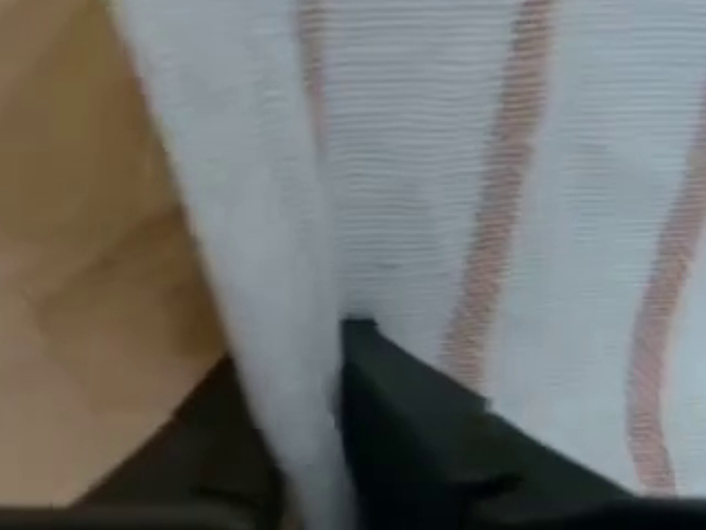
<question>Can you tell if the spot at (660, 478) is closer to the camera than the spot at (467, 245)? Yes or no?</question>
<answer>no</answer>
<question>Give me the range from the camera to the spot at (674, 150).</question>
<answer>4.0 in</answer>
<question>From the camera, how far is the spot at (174, 300)?</question>
<answer>3.5 in</answer>
<question>Say the depth of the spot at (691, 40).</question>
<answer>3.8 in</answer>
<question>depth of the spot at (544, 42)</question>
<answer>3.6 in</answer>
